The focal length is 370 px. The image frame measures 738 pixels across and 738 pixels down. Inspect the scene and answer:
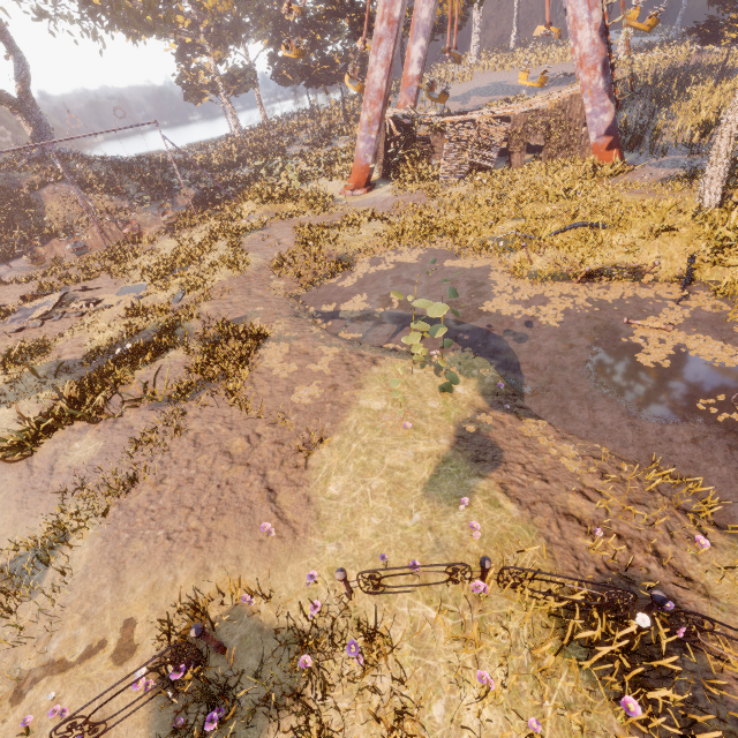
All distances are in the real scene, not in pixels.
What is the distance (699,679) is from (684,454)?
4.25m

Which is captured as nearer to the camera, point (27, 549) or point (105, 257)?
point (27, 549)

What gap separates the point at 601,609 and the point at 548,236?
12.8m

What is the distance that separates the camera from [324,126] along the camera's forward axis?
44562 mm

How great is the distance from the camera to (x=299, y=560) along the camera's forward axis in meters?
6.29

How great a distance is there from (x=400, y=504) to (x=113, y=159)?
41516mm

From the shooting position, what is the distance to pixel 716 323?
10195mm

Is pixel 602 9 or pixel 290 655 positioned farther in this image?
pixel 602 9

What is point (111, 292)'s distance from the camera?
59.5ft

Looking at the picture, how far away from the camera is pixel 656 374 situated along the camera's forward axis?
9.06 m

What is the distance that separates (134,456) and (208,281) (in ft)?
31.6

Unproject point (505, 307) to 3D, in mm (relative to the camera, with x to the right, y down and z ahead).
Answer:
(4574, -2065, 12352)

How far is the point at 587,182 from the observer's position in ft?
59.5

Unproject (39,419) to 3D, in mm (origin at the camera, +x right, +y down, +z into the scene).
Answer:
(-8413, 1282, 9430)

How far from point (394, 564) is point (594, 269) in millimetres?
12312

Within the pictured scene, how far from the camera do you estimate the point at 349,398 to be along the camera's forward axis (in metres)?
9.30

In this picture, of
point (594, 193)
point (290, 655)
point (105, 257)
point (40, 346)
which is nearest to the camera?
point (290, 655)

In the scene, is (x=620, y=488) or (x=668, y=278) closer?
(x=620, y=488)

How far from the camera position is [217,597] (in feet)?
19.8

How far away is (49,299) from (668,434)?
80.4 ft

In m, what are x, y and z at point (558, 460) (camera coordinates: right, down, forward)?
(3.82, 1.85, 7.44)

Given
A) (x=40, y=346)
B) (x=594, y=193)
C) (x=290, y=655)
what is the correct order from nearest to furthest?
(x=290, y=655) < (x=40, y=346) < (x=594, y=193)

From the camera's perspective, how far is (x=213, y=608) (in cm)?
592
